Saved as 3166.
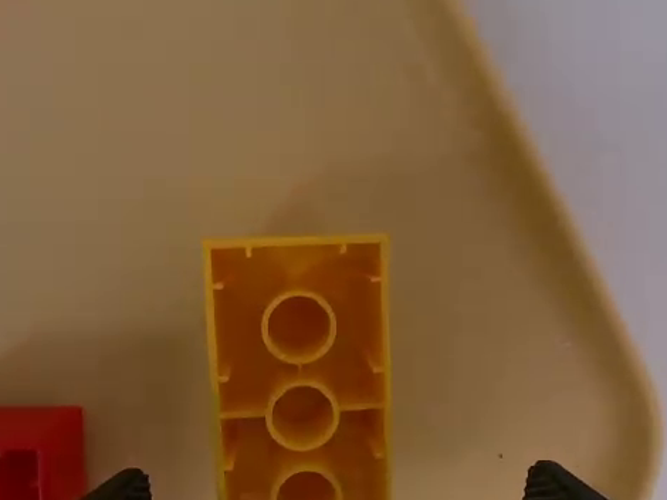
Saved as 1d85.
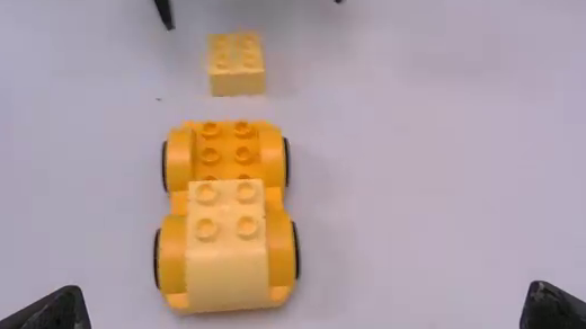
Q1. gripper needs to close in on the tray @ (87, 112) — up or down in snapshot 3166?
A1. Up.

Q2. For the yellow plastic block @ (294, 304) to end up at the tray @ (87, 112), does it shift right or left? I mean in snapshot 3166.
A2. Left.

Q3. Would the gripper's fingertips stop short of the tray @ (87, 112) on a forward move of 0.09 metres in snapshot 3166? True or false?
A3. False.

